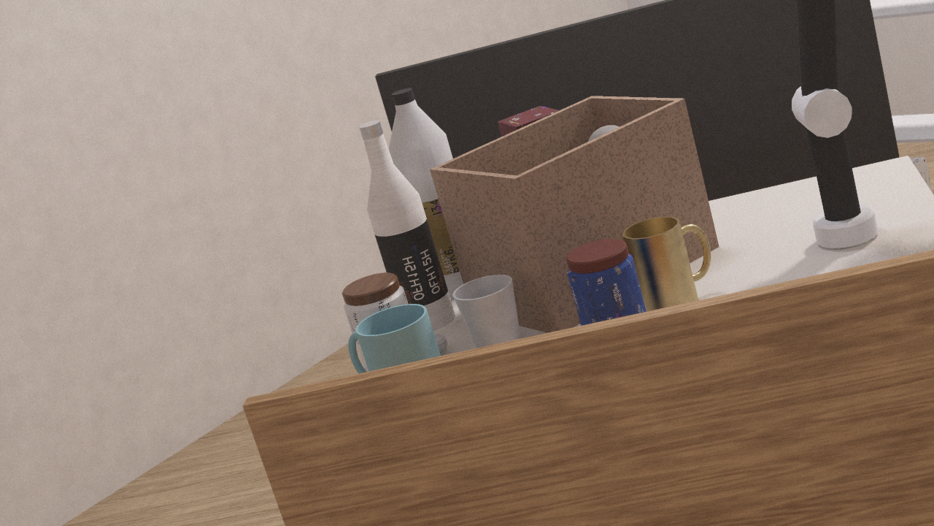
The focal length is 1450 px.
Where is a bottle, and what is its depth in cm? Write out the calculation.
Location: (404, 231)
Endpoints: (374, 234), (426, 218)
Size in the image = sqrt((426 - 374)^2 + (234 - 218)^2) = 54 px
Actual size ≈ 7.5 cm
Distance from the camera = focal length * actual size / size in the image = 1450 * 7.5 / 54 = 201.4 cm
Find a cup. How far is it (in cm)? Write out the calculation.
Location: (489, 310)
Endpoints: (462, 316), (515, 304)
Size in the image = sqrt((515 - 462)^2 + (316 - 304)^2) = 54 px
Actual size ≈ 6.9 cm
Distance from the camera = focal length * actual size / size in the image = 1450 * 6.9 / 54 = 185.3 cm
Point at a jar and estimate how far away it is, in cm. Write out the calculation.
Location: (604, 281)
Endpoints: (571, 288), (636, 272)
Size in the image = sqrt((636 - 571)^2 + (288 - 272)^2) = 67 px
Actual size ≈ 8.0 cm
Distance from the camera = focal length * actual size / size in the image = 1450 * 8.0 / 67 = 173.1 cm
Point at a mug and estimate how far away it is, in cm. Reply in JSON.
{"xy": [665, 261], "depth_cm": 182.5}
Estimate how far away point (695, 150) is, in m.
1.998
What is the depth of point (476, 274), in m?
2.010
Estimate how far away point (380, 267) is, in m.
4.971
